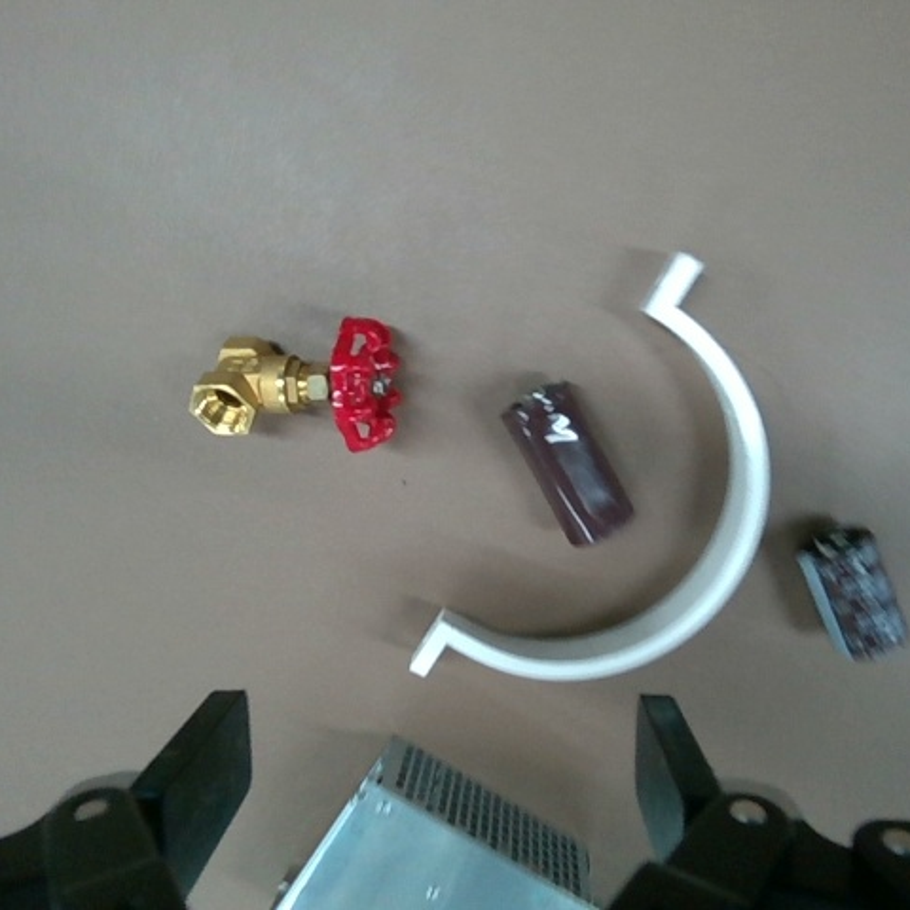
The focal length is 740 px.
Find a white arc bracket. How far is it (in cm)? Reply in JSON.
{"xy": [609, 653], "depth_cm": 30.4}
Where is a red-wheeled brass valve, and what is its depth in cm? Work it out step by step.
Location: (256, 378)
Edge pixels: (217, 367), (394, 388)
Size in pixels = √((394 - 217)² + (388 - 367)²) = 178 px
Actual size ≈ 6.8 cm
Depth = focal length × actual size / size in pixels = 740 × 6.8 / 178 = 28.3 cm
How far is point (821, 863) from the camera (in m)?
0.103
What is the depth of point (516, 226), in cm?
29.1
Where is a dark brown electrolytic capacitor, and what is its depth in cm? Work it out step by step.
Location: (546, 421)
Edge pixels: (530, 391), (609, 533)
Size in pixels = √((609 - 530)² + (533 - 391)²) = 162 px
Actual size ≈ 6.4 cm
Depth = focal length × actual size / size in pixels = 740 × 6.4 / 162 = 29.2 cm
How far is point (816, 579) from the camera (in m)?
0.292
